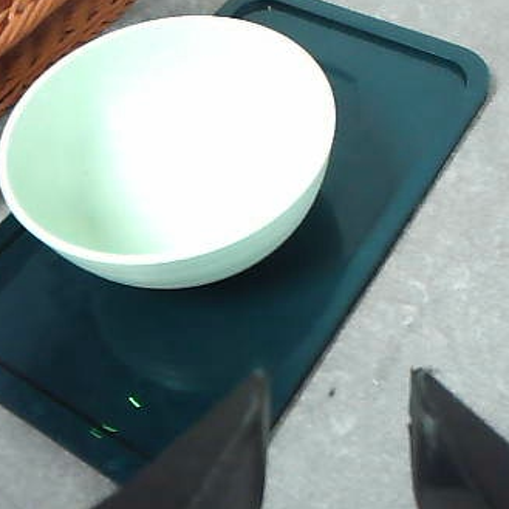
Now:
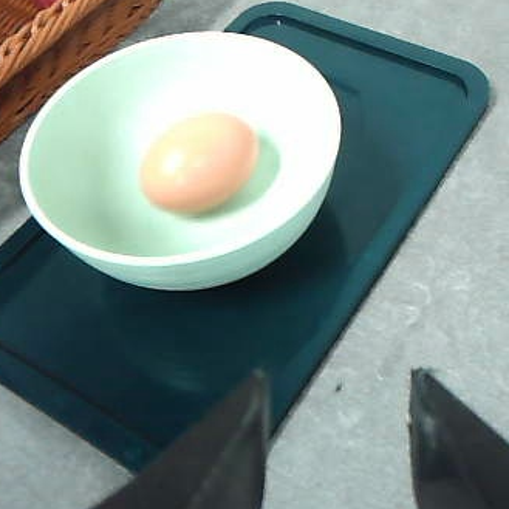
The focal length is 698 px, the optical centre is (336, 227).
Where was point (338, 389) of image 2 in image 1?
[331, 393]
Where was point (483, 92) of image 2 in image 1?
[483, 79]
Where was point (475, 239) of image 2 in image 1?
[475, 234]
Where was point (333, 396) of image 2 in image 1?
[326, 402]
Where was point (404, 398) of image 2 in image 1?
[401, 403]
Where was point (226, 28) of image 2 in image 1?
[215, 13]
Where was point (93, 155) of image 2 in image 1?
[74, 148]
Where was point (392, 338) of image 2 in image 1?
[388, 339]
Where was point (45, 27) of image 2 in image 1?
[23, 13]
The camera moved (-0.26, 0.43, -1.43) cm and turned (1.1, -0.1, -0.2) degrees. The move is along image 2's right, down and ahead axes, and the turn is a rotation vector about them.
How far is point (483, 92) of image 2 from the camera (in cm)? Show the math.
Same point in image 1: (483, 79)
Lens distortion: small
Corrected for the turn = (483, 79) rotated by (-1.1, 0.1, 0.2) degrees = (484, 93)
Parallax in x = 484 - 483 = 1 px, too small to triangulate
Depth by eye ≈ 37.6 cm
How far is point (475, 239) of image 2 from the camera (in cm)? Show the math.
Same point in image 1: (475, 234)
Lens distortion: small
Corrected for the turn = (475, 234) rotated by (-1.1, 0.1, 0.2) degrees = (476, 248)
Parallax in y = 248 - 239 = 9 px, too small to triangulate
Depth by eye ≈ 33.1 cm
